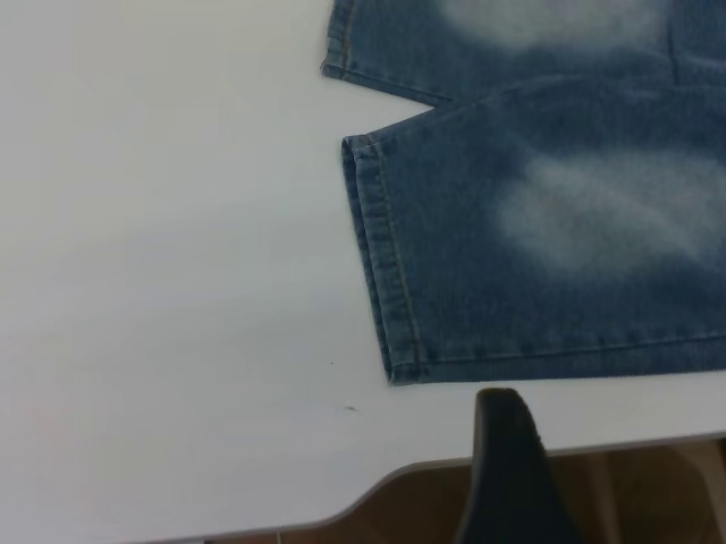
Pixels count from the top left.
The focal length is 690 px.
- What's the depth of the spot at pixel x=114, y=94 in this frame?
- 514 mm
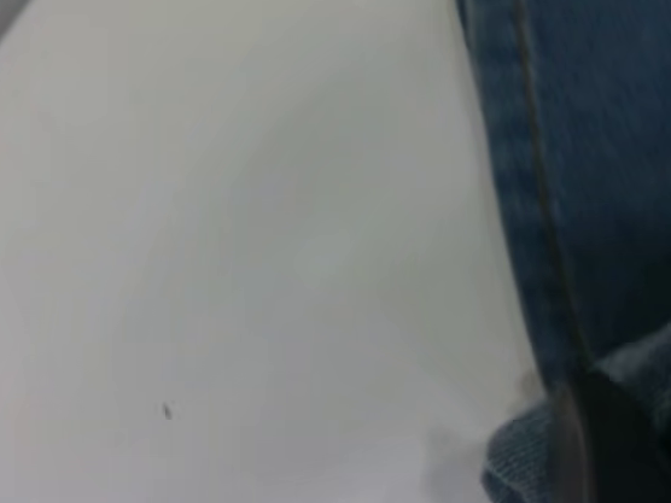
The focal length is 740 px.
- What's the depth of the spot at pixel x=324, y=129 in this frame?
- 253 mm
